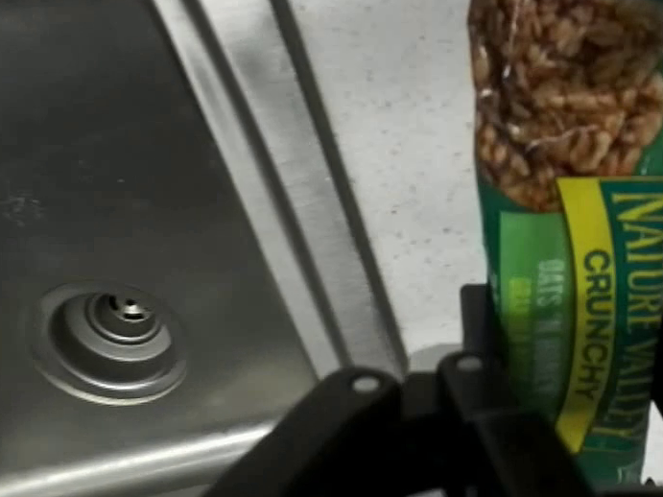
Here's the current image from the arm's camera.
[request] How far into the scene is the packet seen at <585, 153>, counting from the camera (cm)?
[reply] 12.2 cm.
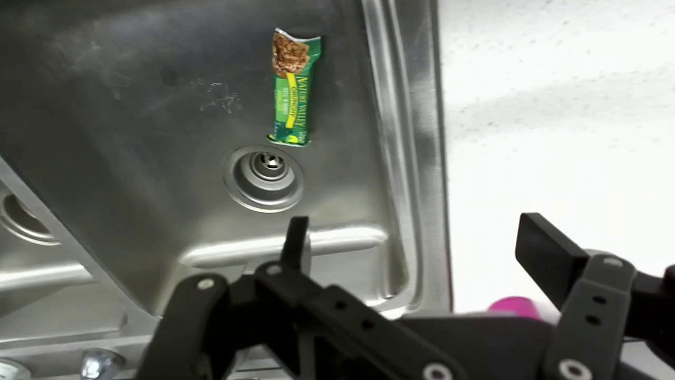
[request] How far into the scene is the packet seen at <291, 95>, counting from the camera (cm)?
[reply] 42.5 cm.
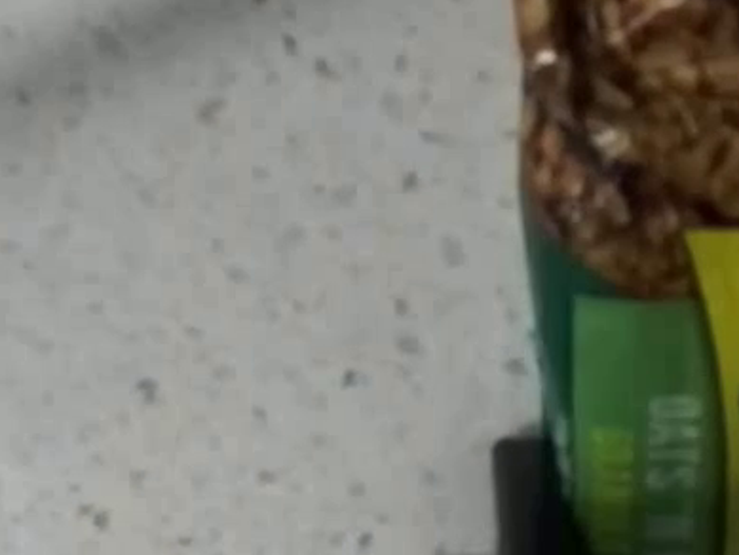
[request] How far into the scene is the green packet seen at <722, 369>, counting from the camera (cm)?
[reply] 13.3 cm.
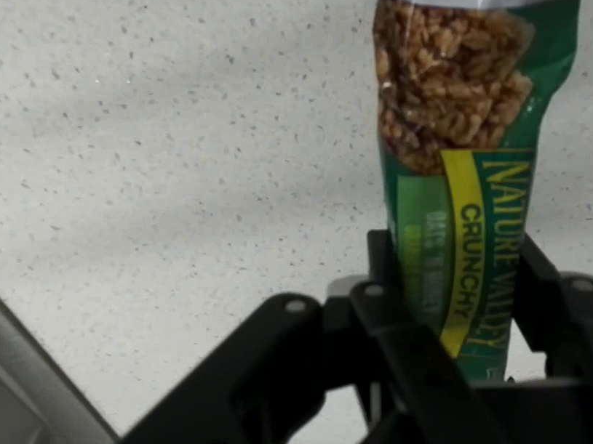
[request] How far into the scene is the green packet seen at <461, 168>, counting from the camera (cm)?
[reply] 12.7 cm.
